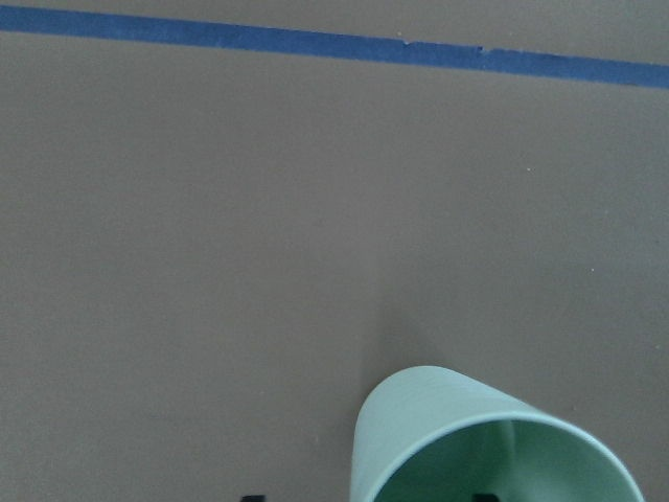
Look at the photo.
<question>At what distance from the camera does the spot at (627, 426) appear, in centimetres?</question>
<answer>20.4 centimetres</answer>
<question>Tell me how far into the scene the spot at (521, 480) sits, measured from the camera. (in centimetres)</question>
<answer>18.4 centimetres</answer>
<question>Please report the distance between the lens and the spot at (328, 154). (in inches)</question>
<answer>7.7 inches</answer>
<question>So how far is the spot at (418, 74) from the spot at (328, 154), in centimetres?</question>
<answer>4.8 centimetres</answer>
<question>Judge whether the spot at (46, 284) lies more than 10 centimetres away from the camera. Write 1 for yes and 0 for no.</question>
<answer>1</answer>
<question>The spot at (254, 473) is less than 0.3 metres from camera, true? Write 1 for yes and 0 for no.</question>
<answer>1</answer>
